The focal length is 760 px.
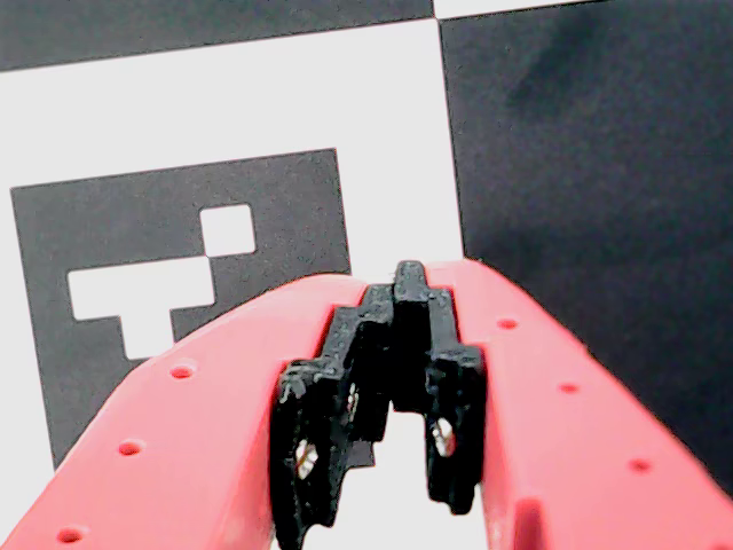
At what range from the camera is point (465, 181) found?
83mm

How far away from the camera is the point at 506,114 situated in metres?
0.08

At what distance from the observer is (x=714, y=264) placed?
0.271ft

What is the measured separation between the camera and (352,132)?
0.275 feet

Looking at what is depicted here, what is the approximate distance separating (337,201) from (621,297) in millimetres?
34

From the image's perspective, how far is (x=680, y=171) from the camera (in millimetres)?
82

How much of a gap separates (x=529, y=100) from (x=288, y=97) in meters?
0.03

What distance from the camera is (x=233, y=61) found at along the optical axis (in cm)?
8.4

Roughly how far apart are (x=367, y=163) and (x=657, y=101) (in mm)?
33

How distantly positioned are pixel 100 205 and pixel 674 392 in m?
0.07

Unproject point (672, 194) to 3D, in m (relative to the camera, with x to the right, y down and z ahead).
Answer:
(0.031, -0.008, 0.082)

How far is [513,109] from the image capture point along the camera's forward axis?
0.269ft

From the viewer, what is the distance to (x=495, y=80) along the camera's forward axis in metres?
0.08

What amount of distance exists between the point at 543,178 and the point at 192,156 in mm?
39

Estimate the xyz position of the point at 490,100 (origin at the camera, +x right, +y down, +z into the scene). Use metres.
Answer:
(0.011, -0.019, 0.082)

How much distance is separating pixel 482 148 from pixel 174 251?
0.04 m

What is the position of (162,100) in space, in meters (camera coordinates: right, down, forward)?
(-0.026, -0.019, 0.084)

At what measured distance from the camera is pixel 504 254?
8.4cm
